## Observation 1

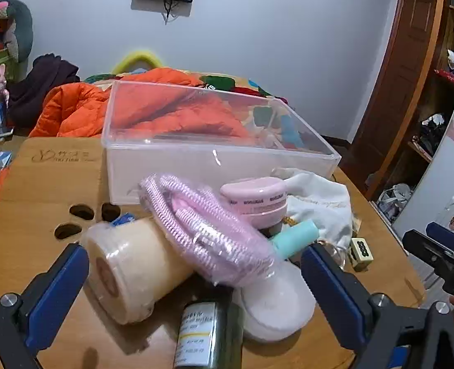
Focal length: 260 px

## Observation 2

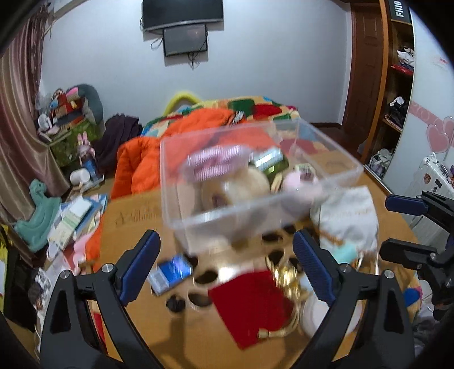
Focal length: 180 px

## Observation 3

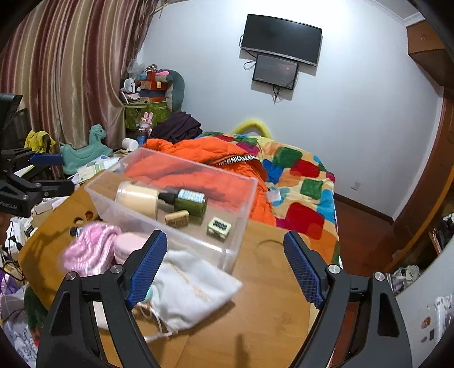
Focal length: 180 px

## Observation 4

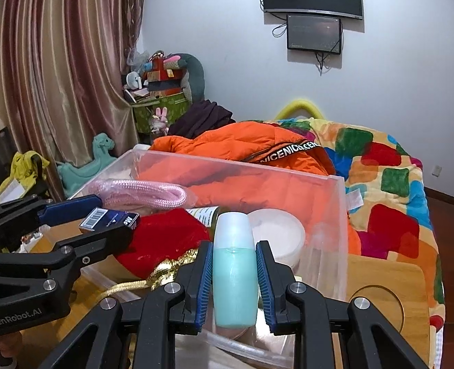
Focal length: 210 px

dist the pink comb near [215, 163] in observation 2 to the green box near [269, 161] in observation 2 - 10.8 centimeters.
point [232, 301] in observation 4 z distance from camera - 9.5 centimeters.
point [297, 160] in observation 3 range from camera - 87.1 centimeters.
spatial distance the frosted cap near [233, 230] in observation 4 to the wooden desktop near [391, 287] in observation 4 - 18.5 centimeters.
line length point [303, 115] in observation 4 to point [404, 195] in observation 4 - 125.7 centimeters.
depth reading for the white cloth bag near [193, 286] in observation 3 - 17.5 centimeters.
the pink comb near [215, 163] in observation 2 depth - 17.6 centimeters.
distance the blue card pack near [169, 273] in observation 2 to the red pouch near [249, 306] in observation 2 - 9.2 centimeters.
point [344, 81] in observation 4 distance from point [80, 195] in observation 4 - 168.1 centimeters.
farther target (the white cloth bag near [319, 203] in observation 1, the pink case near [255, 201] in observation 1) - The white cloth bag.
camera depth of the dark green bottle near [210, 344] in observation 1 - 11.9 centimeters.
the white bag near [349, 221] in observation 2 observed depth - 16.6 centimeters.
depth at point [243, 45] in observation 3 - 126.1 centimeters.
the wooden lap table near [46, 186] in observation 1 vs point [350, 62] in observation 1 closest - The wooden lap table near [46, 186] in observation 1.
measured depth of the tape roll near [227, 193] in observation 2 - 17.2 centimeters.
